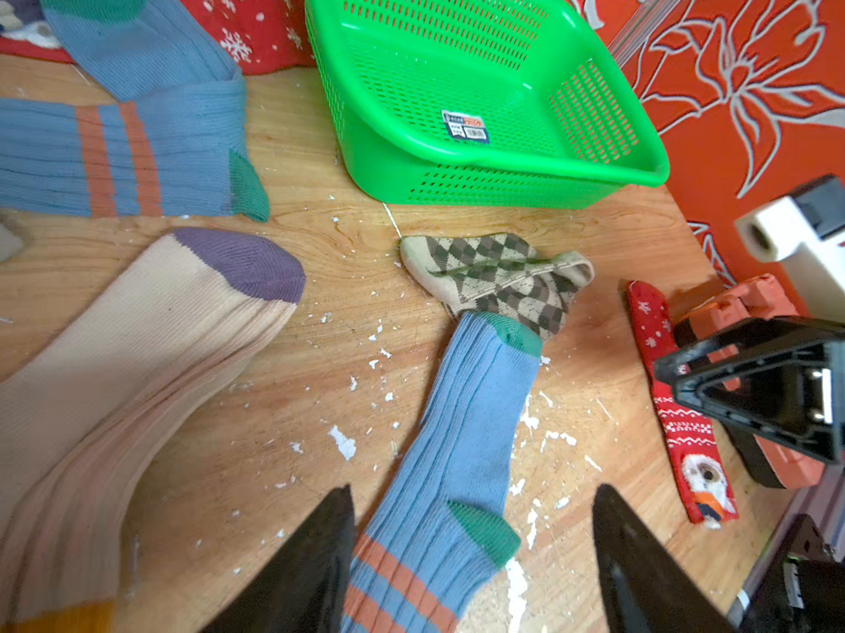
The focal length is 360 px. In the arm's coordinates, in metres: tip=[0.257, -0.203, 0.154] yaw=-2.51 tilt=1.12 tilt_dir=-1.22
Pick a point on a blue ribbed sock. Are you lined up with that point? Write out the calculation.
Blue ribbed sock: pixel (438, 542)
Going straight down, the gripper lands at: (340, 527)
Gap right in the image ≈ 0.055 m
Gap up in the image ≈ -0.006 m
Image right, in the arm's axes = (cos(yaw), sin(yaw)) = (cos(-2.51), sin(-2.51)) = (-0.807, -0.590)
Image up, in the arm's axes = (-sin(yaw), cos(yaw)) = (0.590, -0.807)
Move = gap right · image right + gap up · image up = 0.055 · (-0.807, -0.590) + (-0.006) · (0.590, -0.807) = (-0.048, -0.028) m
Goal = tip + move = (0.257, -0.203) + (-0.048, -0.028) = (0.209, -0.231) m
Distance to move = √((-0.048)² + (-0.028)²) = 0.056 m
Lined up (within 0.02 m)? 0.056 ≥ 0.02, so no
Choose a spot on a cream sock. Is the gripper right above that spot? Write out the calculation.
Cream sock: pixel (53, 442)
Going straight down, the gripper lands at: (340, 527)
Gap right in the image ≈ -0.126 m
Gap up in the image ≈ 0.026 m
Image right, in the arm's axes = (cos(yaw), sin(yaw)) = (cos(-2.51), sin(-2.51)) = (-0.807, -0.590)
Image up, in the arm's axes = (-sin(yaw), cos(yaw)) = (0.590, -0.807)
Move = gap right · image right + gap up · image up = -0.126 · (-0.807, -0.590) + 0.026 · (0.590, -0.807) = (0.117, 0.053) m
Goal = tip + move = (0.257, -0.203) + (0.117, 0.053) = (0.374, -0.150) m
Distance to move = √(0.117² + 0.053²) = 0.128 m
Lined up (within 0.02 m)? 0.128 ≥ 0.02, so no
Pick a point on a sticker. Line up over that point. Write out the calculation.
Sticker: pixel (467, 128)
Going straight down, the gripper lands at: (340, 527)
Gap right in the image ≈ 0.065 m
Gap up in the image ≈ 0.350 m
Image right, in the arm's axes = (cos(yaw), sin(yaw)) = (cos(-2.51), sin(-2.51)) = (-0.807, -0.590)
Image up, in the arm's axes = (-sin(yaw), cos(yaw)) = (0.590, -0.807)
Move = gap right · image right + gap up · image up = 0.065 · (-0.807, -0.590) + 0.350 · (0.590, -0.807) = (0.154, -0.321) m
Goal = tip + move = (0.257, -0.203) + (0.154, -0.321) = (0.411, -0.524) m
Distance to move = √(0.154² + (-0.321)²) = 0.356 m
Lined up to begin with (within 0.02 m)? 0.356 ≥ 0.02, so no
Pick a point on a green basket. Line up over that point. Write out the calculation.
Green basket: pixel (438, 60)
Going straight down, the gripper lands at: (340, 527)
Gap right in the image ≈ 0.023 m
Gap up in the image ≈ 0.435 m
Image right, in the arm's axes = (cos(yaw), sin(yaw)) = (cos(-2.51), sin(-2.51)) = (-0.807, -0.590)
Image up, in the arm's axes = (-sin(yaw), cos(yaw)) = (0.590, -0.807)
Move = gap right · image right + gap up · image up = 0.023 · (-0.807, -0.590) + 0.435 · (0.590, -0.807) = (0.238, -0.365) m
Goal = tip + move = (0.257, -0.203) + (0.238, -0.365) = (0.495, -0.568) m
Distance to move = √(0.238² + (-0.365)²) = 0.436 m
Lined up to begin with (within 0.02 m)? 0.436 ≥ 0.02, so no
